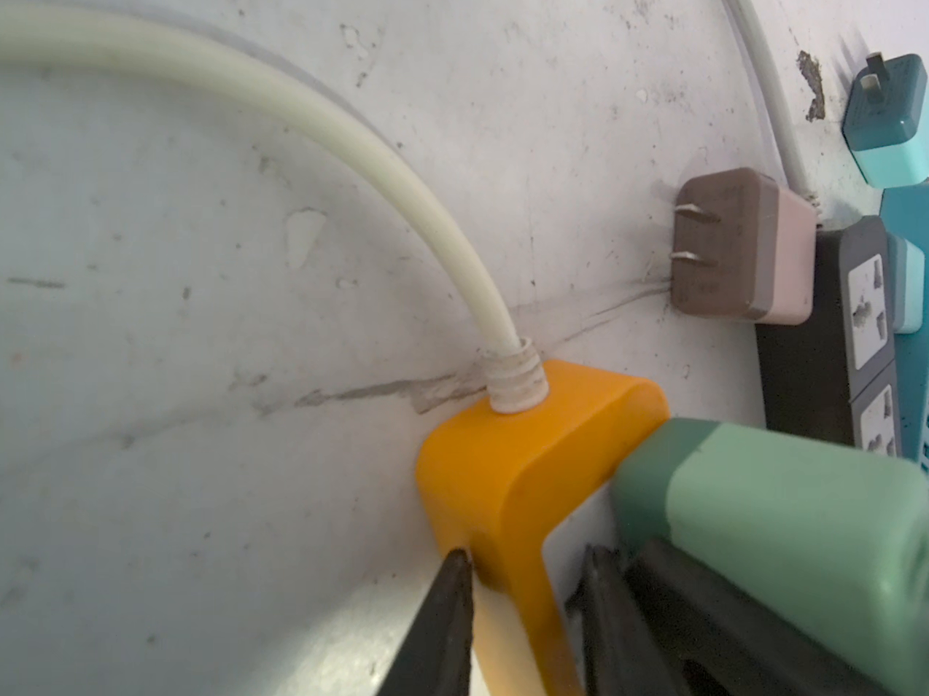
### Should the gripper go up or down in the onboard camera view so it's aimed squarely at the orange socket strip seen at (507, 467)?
up

